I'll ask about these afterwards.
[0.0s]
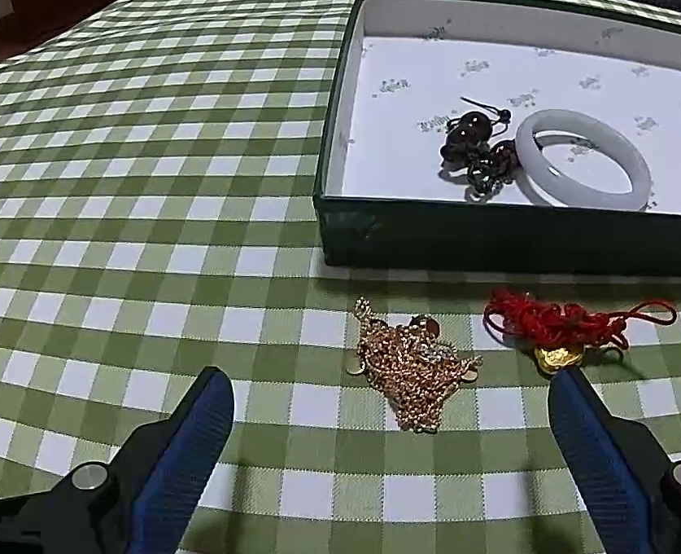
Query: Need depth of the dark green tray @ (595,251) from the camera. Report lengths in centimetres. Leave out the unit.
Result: 16.7
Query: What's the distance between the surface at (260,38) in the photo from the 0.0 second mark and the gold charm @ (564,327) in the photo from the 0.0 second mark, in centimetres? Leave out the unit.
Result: 27.9
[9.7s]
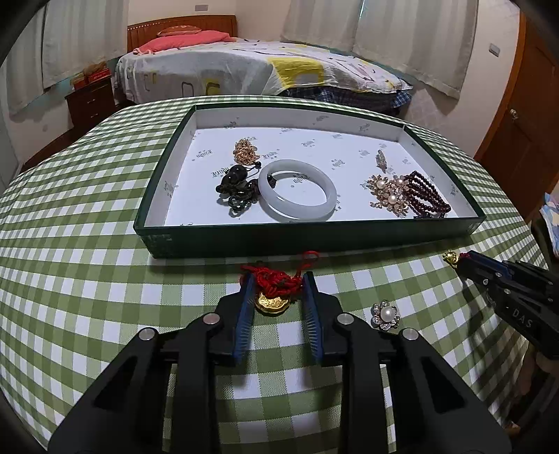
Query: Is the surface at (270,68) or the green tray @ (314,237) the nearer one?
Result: green tray @ (314,237)
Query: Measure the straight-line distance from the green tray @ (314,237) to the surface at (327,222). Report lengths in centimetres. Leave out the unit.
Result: 1.6
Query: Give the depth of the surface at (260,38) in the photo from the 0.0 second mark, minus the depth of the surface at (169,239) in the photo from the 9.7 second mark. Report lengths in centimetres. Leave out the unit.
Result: 20.2
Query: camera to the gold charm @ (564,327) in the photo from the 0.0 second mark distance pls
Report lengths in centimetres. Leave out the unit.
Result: 15.1
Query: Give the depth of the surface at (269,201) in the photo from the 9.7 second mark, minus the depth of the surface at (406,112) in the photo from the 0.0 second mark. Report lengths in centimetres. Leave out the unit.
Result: -8.6
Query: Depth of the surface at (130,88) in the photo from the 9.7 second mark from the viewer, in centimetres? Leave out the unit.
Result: 108.8
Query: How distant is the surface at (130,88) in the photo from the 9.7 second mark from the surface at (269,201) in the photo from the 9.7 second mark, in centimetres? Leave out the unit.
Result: 178.2
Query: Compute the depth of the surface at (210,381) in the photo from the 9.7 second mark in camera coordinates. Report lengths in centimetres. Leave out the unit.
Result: 4.9
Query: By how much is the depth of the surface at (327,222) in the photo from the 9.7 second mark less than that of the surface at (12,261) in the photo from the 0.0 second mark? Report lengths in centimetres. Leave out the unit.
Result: 7.2
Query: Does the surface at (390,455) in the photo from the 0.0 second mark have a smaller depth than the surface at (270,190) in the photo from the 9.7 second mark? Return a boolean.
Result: true
